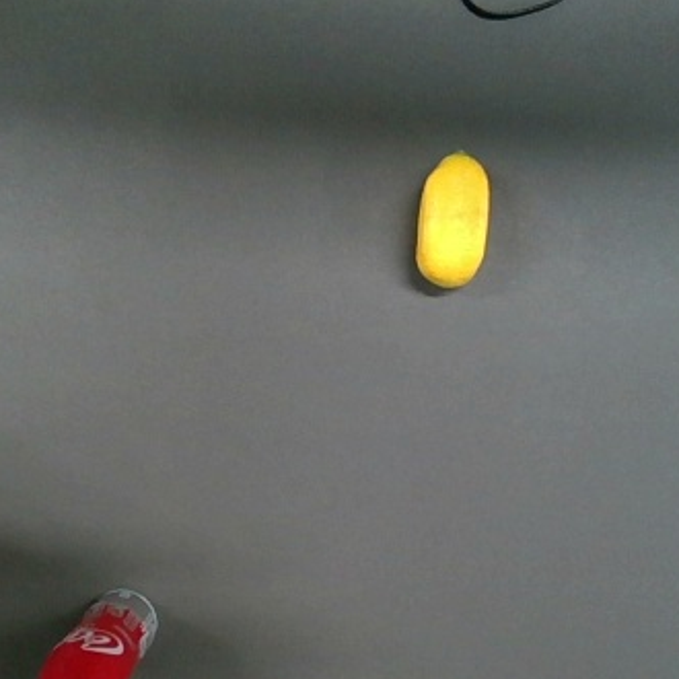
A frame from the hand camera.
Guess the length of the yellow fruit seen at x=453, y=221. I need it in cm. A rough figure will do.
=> 9 centimeters.
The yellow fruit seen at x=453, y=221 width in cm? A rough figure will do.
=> 5 centimeters.
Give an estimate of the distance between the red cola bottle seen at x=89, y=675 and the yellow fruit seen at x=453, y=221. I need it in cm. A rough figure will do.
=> 37 centimeters.
